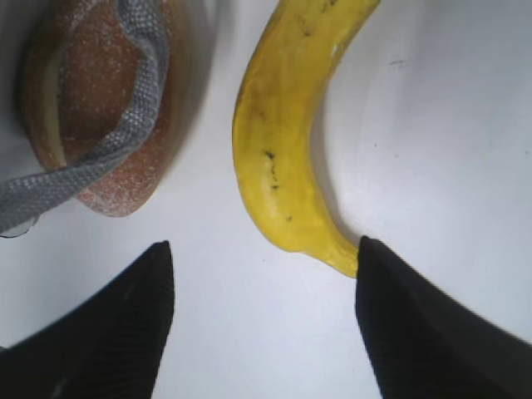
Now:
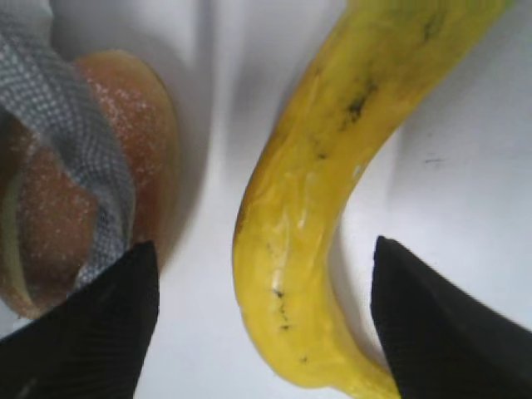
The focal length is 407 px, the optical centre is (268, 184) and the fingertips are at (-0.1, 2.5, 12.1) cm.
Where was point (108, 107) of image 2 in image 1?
out of view
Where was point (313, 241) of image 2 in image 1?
[299, 110]
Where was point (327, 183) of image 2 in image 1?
[310, 58]
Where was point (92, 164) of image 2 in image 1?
[139, 20]
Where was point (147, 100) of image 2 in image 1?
out of view
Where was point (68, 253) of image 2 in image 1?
[101, 106]
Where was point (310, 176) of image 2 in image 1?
[297, 52]
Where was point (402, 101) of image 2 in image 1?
out of view
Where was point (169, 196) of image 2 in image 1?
[181, 82]
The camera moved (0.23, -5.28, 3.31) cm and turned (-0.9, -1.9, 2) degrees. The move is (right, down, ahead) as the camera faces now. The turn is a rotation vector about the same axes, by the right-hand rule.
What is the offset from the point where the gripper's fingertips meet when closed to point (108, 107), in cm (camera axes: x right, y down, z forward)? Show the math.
Same point in image 1: out of view, so can't triangulate
Depth by eye: about 14.0 cm
Right of the camera = (x - centre x) * depth / focal length = (108 - 268) * 14.0 / 407 = -5.5 cm
Down from the camera = (y - centre y) * depth / focal length = (107 - 184) * 14.0 / 407 = -2.6 cm
From the fingertips = (right, down, depth) - fingertips = (-5.5, -2.6, 14.0) - (-0.1, 2.5, 12.1) = (-5.4, -5.1, 1.9) cm
Would the fingertips close on that exact spot? no
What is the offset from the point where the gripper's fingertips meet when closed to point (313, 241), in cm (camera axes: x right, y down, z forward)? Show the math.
Same point in image 1: (299, 110)
Lens distortion: small
Without the rotation = (299, 110) rotated by (0.9, 1.9, -2) degrees = (310, 102)
Disparity in y = 102 - 241 = -139 px
Pixels from centre = 102 - 184 = -82 px
Depth = (focal length * move down - pixels from centre * move ahead) / disparity = (407 * (-5.28) - (-82) * 3.31) / (-139) = (-2148.96 - (-271.42)) / (-139) = -1877.54 / (-139) = 13.5 cm
Right of the camera = (x - centre x) * depth / focal length = (313 - 268) * 13.5 / 407 = 1.5 cm
Down from the camera = (y - centre y) * depth / focal length = (241 - 184) * 13.5 / 407 = 1.9 cm
From the fingertips = (right, down, depth) - fingertips = (1.5, 1.9, 13.5) - (-0.1, 2.5, 12.1) = (1.6, -0.6, 1.4) cm
Would the fingertips close on that exact spot? maybe
